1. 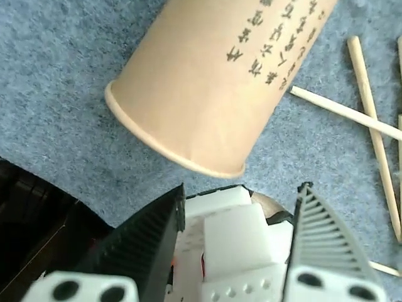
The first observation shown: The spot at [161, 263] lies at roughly 4 in from the camera.
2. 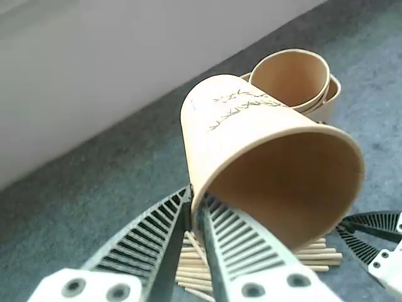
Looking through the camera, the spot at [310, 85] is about 12 in away.
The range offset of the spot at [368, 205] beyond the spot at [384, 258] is 5 in.
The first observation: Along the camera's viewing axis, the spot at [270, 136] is 7 in out.
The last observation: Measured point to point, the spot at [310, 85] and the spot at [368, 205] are 7 in apart.
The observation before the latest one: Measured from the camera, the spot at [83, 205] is 9 in away.
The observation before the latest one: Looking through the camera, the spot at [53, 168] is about 8 in away.
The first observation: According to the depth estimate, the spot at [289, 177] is 8 in from the camera.
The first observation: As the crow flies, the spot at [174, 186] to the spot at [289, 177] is 3 in.
